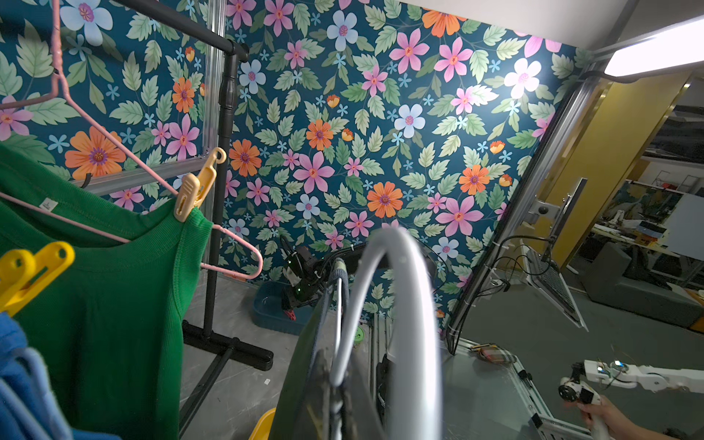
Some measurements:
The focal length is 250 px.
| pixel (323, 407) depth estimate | 6 cm |
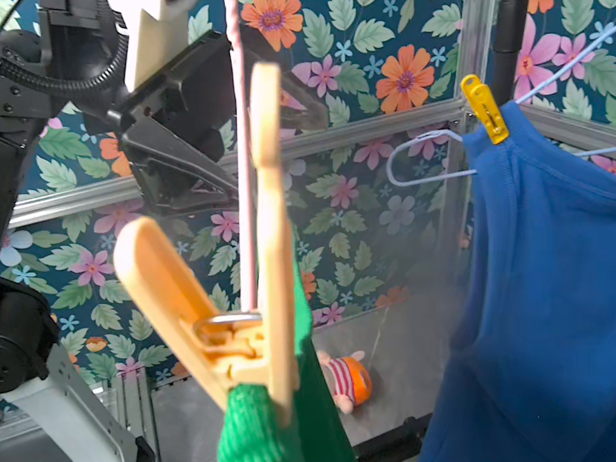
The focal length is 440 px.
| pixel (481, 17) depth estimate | 83 cm |
